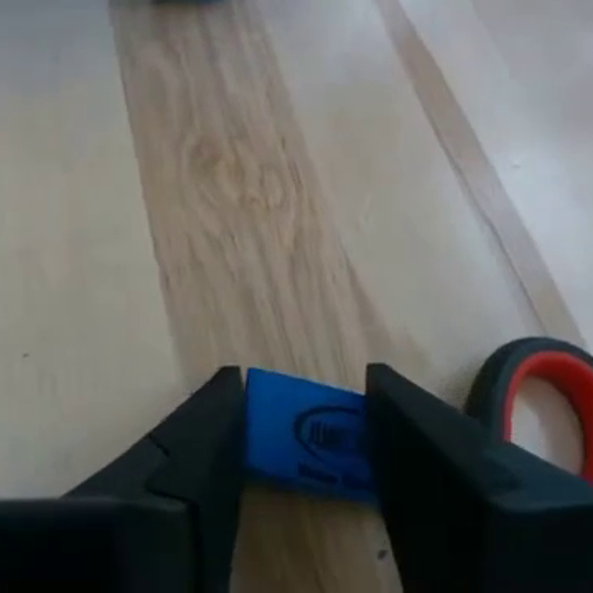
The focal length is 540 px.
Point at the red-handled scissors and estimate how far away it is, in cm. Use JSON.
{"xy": [559, 410], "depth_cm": 13.6}
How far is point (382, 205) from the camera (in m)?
0.145
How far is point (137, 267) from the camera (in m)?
0.122
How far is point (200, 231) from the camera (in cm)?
13.1
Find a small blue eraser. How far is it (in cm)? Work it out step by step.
Location: (307, 448)
Endpoints: (302, 490), (319, 384)
Apparent size = √((319 − 302)² + (490 − 384)²) = 107 px
True size ≈ 2.2 cm
Distance from the camera = focal length × true size / apparent size = 540 × 2.2 / 107 = 11.1 cm
